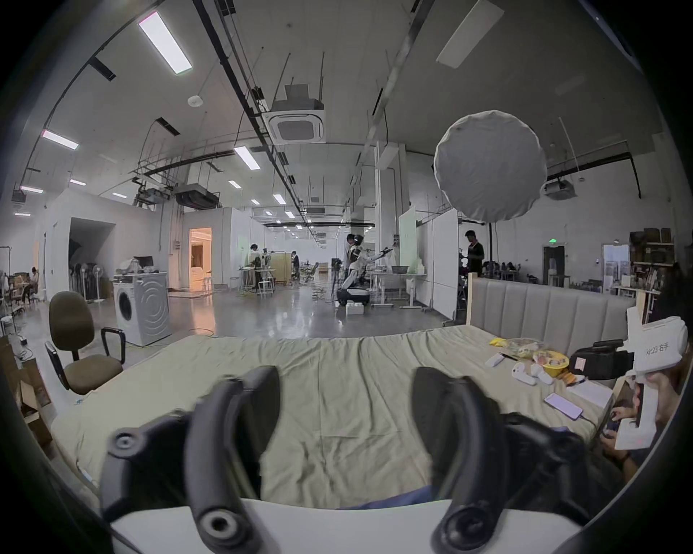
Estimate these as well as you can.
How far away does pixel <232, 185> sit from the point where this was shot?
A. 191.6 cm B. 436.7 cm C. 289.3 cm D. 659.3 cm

D. 659.3 cm

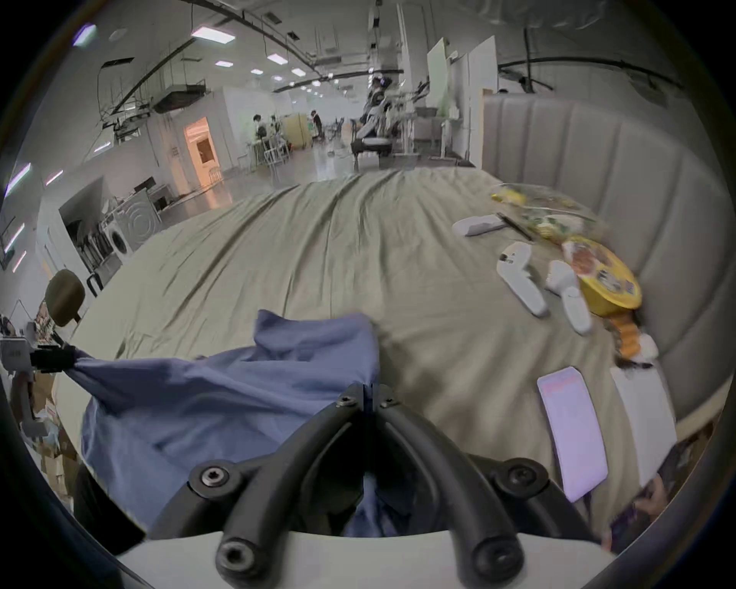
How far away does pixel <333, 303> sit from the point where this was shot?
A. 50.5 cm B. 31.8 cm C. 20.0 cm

B. 31.8 cm

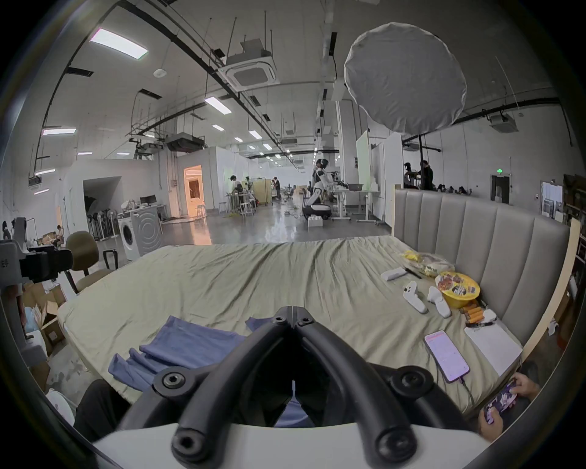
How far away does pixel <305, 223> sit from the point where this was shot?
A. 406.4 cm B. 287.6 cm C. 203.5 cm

A. 406.4 cm

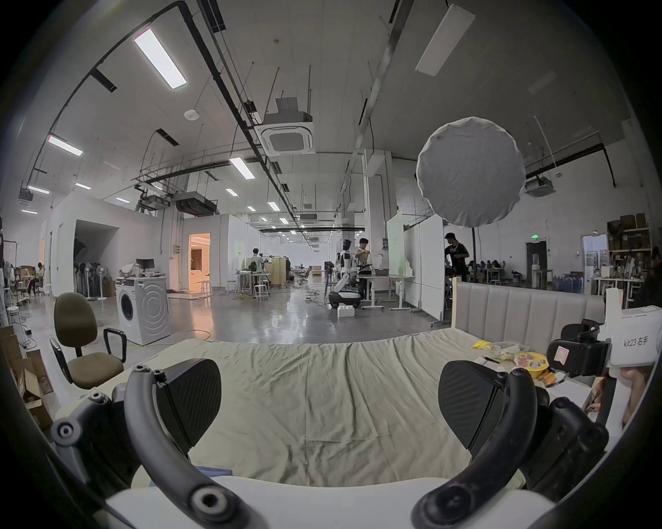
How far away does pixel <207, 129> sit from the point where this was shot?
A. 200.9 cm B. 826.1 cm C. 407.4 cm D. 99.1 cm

C. 407.4 cm

